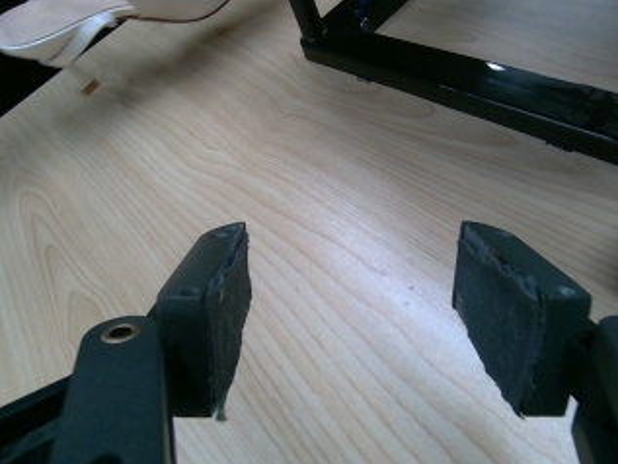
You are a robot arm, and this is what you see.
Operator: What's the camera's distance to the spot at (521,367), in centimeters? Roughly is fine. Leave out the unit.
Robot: 8
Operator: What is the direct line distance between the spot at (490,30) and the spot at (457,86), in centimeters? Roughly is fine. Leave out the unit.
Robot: 7
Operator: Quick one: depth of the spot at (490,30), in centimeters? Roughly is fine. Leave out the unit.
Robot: 26
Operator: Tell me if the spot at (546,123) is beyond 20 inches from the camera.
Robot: No
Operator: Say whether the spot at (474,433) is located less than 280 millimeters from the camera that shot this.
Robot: Yes
